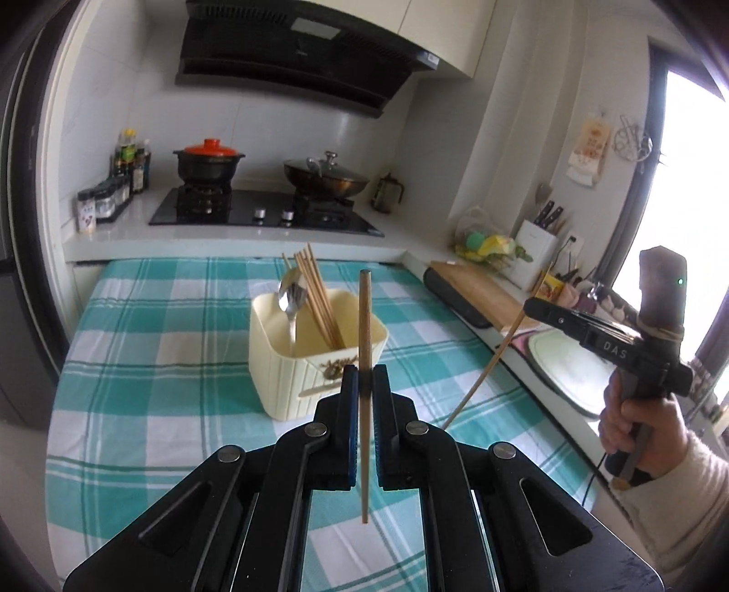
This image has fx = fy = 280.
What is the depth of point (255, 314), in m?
0.33
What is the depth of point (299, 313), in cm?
39.3
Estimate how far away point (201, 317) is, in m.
0.46
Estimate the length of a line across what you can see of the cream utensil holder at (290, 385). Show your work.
Physical span ~ 15.1 cm
Opposite edges: (303, 308), (303, 416)
Apparent span = 416 - 308 = 108 px
